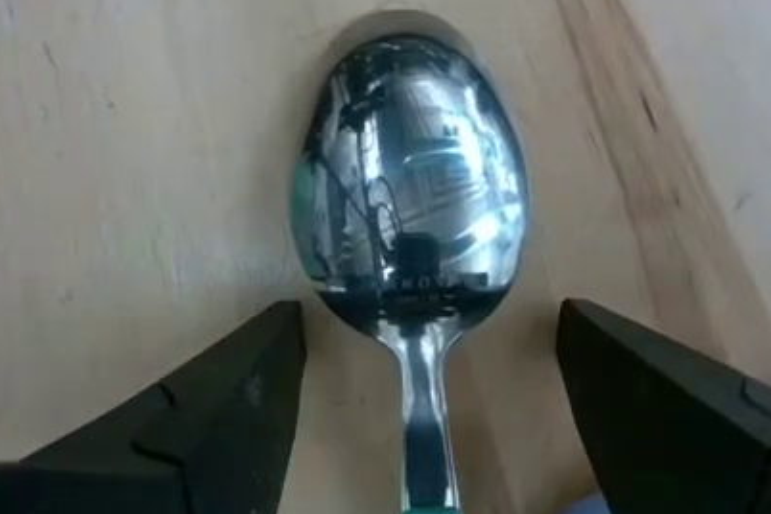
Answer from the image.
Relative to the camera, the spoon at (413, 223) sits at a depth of 4 inches.
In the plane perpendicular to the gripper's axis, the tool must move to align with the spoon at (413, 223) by 0 inches left and 1 inch up.
